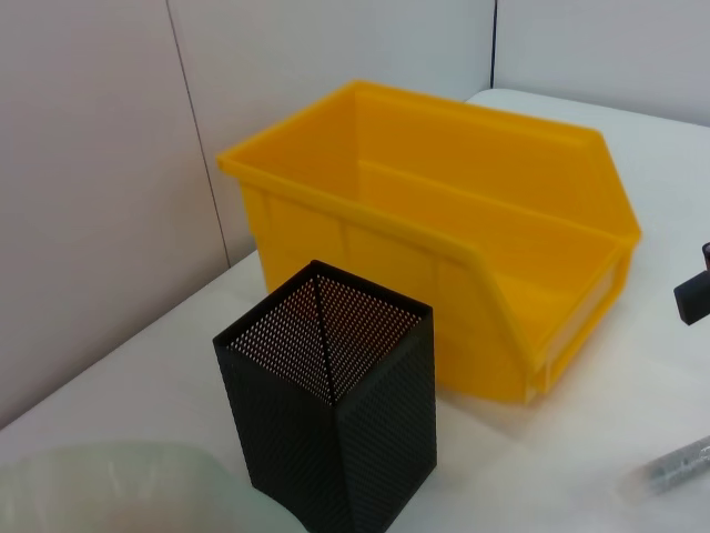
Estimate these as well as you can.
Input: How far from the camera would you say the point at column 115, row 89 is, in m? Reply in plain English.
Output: From the viewpoint of this photo, the point at column 115, row 89 is 0.415 m away.
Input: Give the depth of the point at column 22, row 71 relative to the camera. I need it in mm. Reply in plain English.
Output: The z-distance from the camera to the point at column 22, row 71 is 369 mm.
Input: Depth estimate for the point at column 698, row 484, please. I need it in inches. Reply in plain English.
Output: Along the camera's viewing axis, the point at column 698, row 484 is 13.6 in out.
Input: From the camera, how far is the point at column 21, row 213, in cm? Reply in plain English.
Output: The range from the camera to the point at column 21, row 213 is 39.5 cm.
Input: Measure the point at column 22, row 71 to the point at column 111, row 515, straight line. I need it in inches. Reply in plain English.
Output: The 3D distance between the point at column 22, row 71 and the point at column 111, row 515 comes to 9.3 in.
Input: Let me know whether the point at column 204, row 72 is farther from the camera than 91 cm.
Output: no
